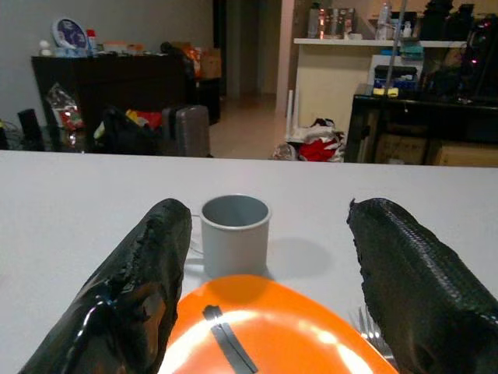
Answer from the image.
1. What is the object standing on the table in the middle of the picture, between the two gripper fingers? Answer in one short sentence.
It is a light grey mug.
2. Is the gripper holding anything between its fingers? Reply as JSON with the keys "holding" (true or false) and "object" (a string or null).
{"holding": false, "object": null}
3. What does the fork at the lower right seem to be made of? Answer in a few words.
Shiny, silvery metal
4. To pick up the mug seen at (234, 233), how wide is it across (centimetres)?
7.2
